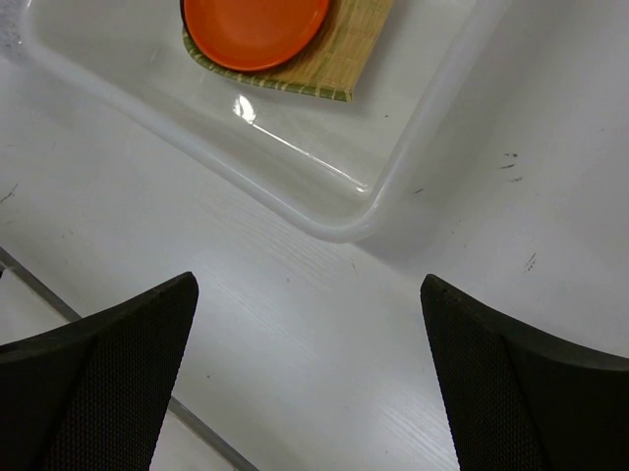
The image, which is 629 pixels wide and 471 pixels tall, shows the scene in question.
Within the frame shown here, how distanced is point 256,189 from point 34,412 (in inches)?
8.62

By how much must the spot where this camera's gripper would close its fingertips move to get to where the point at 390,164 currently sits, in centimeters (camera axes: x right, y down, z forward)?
(4.9, -6.3, 9.9)

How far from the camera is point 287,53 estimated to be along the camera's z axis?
361mm

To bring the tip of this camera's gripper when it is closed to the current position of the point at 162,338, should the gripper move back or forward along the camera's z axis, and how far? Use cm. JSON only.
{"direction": "back", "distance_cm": 3.2}

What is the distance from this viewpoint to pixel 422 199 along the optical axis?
367mm

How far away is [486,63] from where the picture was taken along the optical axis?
1.158 ft

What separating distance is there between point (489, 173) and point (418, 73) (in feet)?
0.38

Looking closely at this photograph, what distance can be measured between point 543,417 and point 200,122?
1.439ft

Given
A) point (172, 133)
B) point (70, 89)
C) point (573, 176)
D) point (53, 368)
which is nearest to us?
point (53, 368)

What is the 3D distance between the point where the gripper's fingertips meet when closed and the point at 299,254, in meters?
0.25

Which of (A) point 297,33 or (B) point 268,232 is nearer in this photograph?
(A) point 297,33

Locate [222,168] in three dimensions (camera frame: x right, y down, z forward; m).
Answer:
(-0.074, -0.048, 0.285)

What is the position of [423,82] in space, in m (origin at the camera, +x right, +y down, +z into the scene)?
(0.094, -0.141, 0.362)

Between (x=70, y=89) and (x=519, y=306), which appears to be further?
(x=70, y=89)

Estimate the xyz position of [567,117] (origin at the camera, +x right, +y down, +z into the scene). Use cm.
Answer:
(21.3, -10.1, 33.3)

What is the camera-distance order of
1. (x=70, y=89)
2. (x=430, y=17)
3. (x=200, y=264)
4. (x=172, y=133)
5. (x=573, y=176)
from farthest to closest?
(x=70, y=89), (x=200, y=264), (x=430, y=17), (x=573, y=176), (x=172, y=133)

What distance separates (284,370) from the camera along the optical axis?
0.40 m

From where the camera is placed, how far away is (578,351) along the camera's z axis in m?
0.08

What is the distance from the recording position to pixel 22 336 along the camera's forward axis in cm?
50.4

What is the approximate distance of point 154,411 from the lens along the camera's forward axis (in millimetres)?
113

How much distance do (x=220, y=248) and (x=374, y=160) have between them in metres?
0.19

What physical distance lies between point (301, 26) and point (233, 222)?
20.9cm

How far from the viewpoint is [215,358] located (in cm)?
42.5

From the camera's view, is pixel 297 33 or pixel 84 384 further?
pixel 297 33

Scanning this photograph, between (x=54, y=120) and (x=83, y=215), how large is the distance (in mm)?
137

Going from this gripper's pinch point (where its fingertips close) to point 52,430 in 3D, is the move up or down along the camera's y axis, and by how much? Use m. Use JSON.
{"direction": "down", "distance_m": 0.018}

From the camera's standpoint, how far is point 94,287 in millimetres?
477
